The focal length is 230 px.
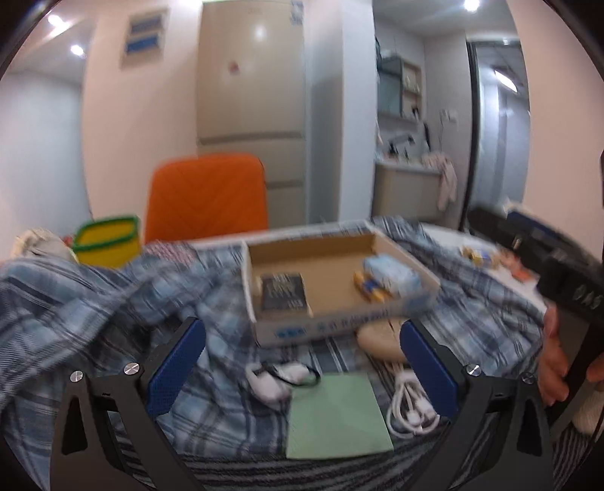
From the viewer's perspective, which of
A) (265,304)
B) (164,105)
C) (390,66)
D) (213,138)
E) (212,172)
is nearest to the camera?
(265,304)

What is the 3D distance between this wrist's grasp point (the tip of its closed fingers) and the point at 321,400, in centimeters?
8.8

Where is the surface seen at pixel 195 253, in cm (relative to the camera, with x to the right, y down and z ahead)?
(-20.1, 0.2, 41.0)

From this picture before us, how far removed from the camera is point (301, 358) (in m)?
0.22

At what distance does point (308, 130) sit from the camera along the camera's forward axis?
150.7cm

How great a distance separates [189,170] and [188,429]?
22.05 inches

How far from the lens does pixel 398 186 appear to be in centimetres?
142.5

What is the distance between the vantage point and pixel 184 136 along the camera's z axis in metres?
1.23

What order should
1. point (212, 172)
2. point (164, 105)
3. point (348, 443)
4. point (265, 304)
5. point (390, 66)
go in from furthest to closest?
point (390, 66) → point (164, 105) → point (212, 172) → point (265, 304) → point (348, 443)

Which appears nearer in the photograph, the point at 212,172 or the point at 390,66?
the point at 212,172

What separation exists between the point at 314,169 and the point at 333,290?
1.43 meters

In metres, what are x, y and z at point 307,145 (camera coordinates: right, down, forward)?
(0.049, -0.768, 1.551)

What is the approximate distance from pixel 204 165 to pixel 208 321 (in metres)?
0.42

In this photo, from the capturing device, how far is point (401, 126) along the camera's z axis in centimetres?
170.3

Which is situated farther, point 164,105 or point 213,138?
point 164,105

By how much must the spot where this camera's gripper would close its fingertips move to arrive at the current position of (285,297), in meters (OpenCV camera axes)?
(-0.016, 0.012, 0.105)

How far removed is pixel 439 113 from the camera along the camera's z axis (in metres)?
1.58

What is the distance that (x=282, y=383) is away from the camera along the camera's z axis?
0.538ft

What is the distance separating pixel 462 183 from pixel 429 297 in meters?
1.92

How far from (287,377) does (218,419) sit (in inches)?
2.89

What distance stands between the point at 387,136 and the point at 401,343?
2.03m

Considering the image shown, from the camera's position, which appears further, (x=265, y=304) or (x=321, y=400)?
(x=265, y=304)

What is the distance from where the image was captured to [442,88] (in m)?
1.44

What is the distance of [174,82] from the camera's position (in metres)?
1.02

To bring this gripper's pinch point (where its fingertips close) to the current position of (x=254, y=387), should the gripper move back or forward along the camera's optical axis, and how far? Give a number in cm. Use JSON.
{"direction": "forward", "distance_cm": 2.6}

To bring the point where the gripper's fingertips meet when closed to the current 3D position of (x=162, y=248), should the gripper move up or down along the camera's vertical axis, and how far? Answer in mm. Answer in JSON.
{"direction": "up", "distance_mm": 42}

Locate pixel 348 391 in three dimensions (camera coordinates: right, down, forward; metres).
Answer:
(0.039, 0.117, 0.167)
